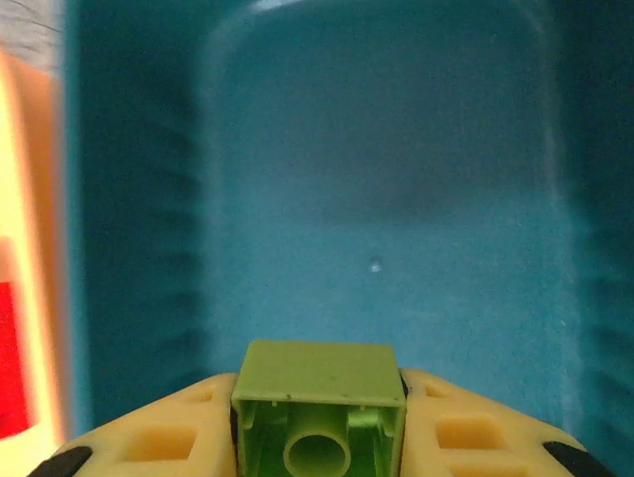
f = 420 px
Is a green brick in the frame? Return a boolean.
true
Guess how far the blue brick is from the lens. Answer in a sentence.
I'd need a view that shows the blue brick, and this one doesn't.
